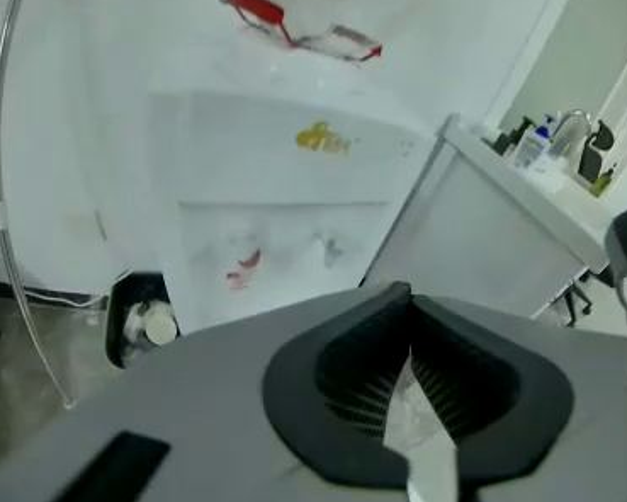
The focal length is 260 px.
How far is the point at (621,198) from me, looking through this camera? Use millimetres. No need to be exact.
1930 mm
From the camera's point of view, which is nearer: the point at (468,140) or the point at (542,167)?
the point at (468,140)
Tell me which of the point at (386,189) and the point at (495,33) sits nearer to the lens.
the point at (386,189)
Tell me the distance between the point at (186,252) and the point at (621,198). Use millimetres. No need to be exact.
4778 mm
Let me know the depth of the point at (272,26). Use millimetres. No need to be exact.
197 mm
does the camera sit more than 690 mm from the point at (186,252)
no
